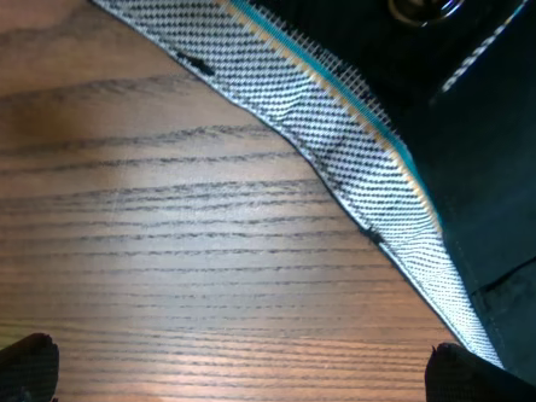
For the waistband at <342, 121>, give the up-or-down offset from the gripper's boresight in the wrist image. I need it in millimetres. up by 48 millimeters
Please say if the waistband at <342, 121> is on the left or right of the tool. right
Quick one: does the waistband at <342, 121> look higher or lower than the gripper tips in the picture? higher
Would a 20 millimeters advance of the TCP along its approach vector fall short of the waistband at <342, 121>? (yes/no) yes
